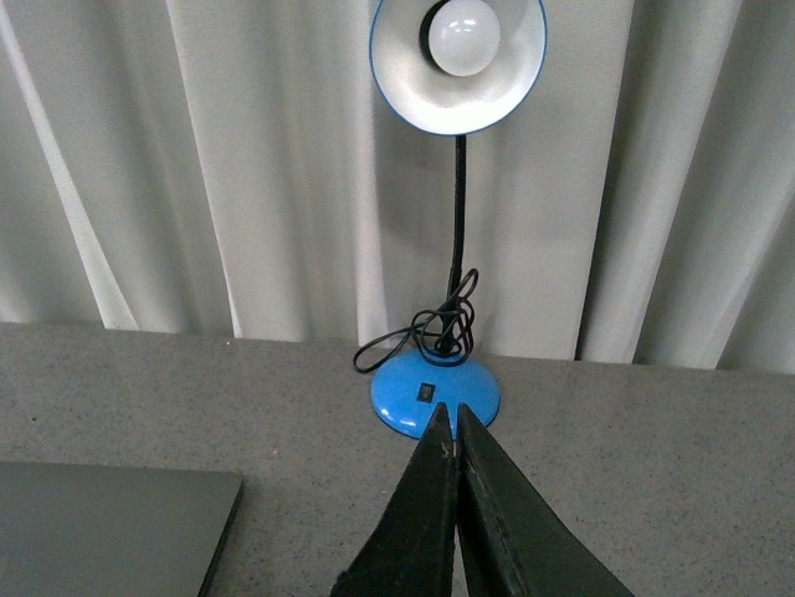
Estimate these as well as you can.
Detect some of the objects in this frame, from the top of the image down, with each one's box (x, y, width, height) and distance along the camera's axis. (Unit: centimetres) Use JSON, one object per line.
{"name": "white curtain", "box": [0, 0, 795, 372], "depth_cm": 49.7}
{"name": "blue desk lamp", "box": [354, 0, 193, 438], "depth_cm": 33.3}

